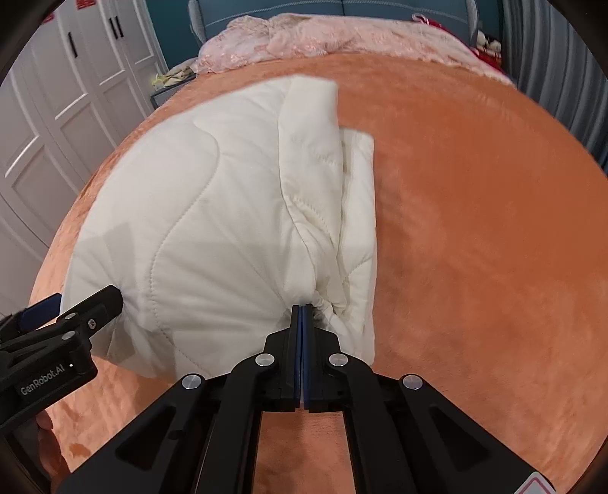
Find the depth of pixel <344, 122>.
approximately 328mm
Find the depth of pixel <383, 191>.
approximately 232mm
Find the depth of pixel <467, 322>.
approximately 144mm
